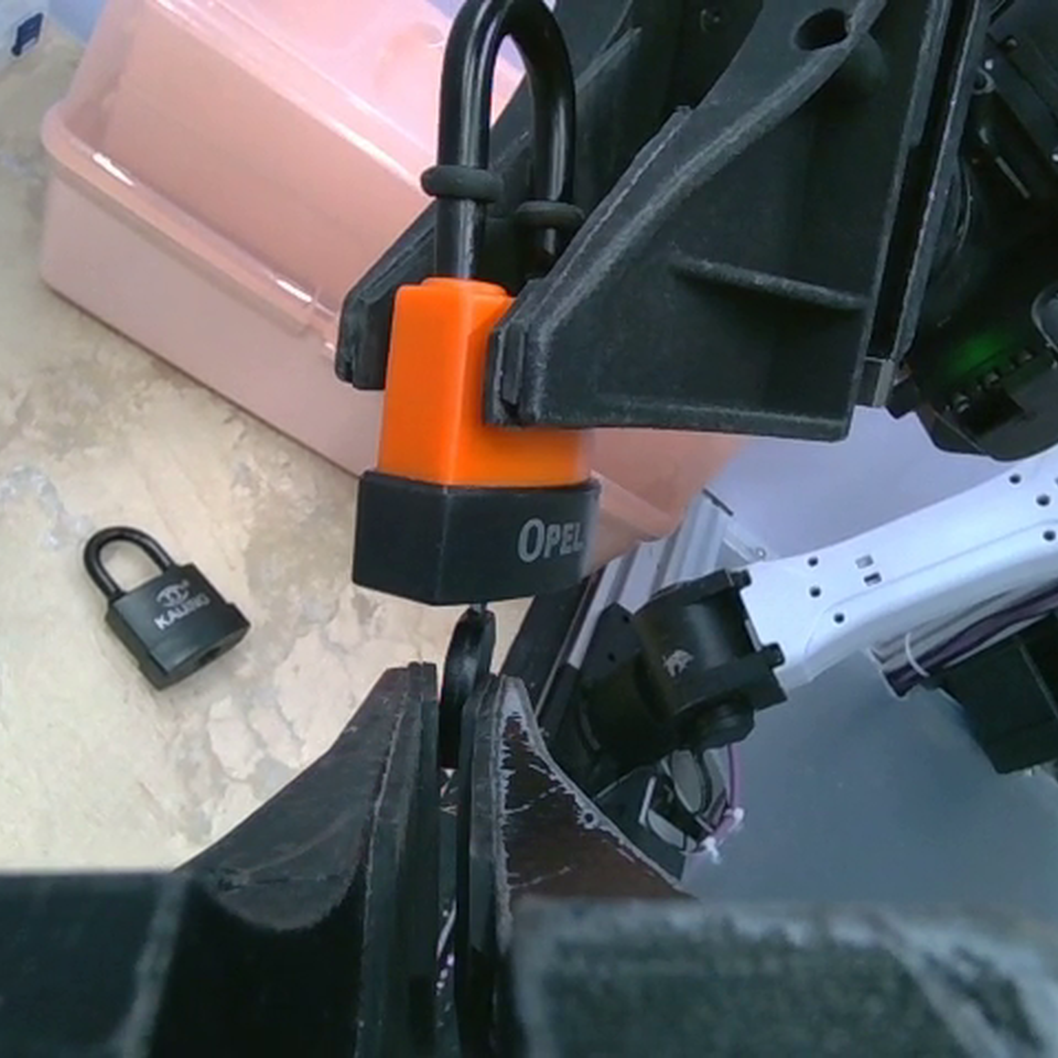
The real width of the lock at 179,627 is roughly 52 millimetres.
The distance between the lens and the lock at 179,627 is 475 millimetres.
